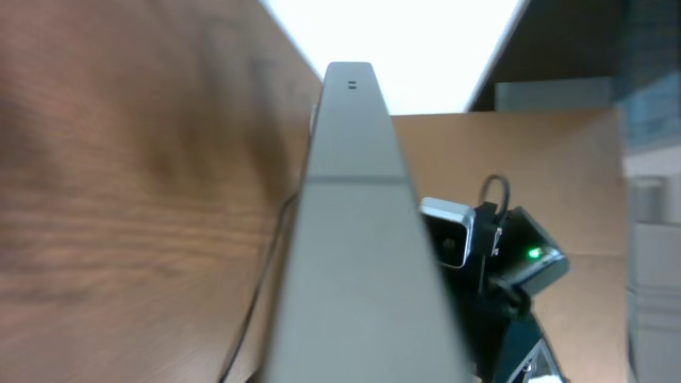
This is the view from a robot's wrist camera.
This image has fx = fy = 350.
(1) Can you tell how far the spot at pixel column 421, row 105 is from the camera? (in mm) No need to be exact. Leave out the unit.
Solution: 988
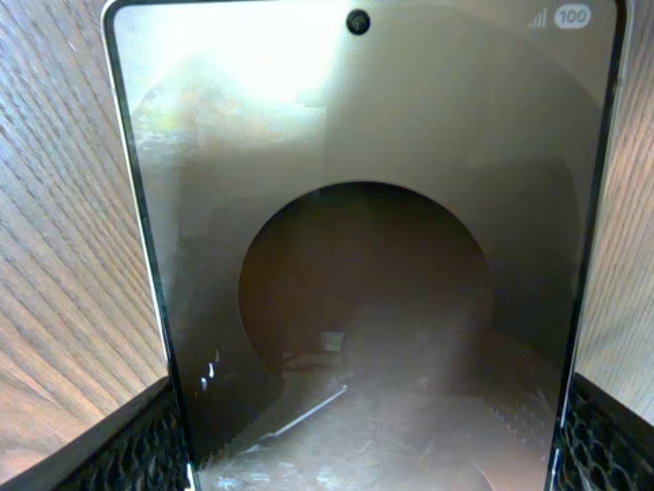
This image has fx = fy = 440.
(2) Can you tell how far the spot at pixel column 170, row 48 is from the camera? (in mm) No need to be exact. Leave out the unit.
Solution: 70
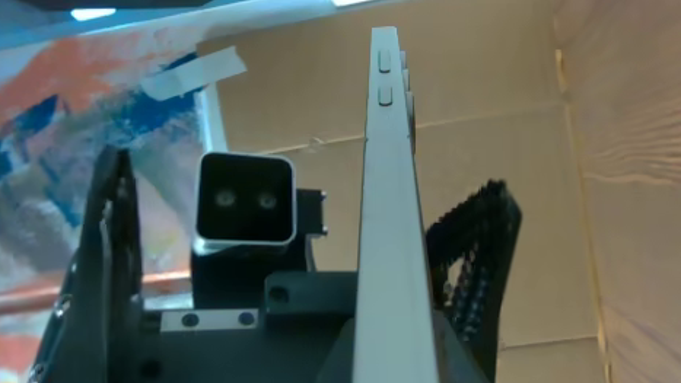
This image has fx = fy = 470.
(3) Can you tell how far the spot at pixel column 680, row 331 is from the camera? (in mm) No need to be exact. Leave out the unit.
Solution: 462
